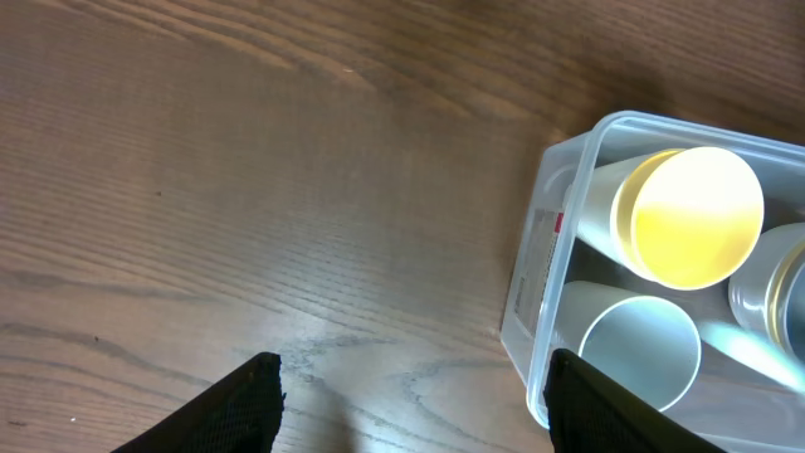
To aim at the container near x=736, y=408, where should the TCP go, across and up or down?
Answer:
Right 28.9 cm and down 22.6 cm.
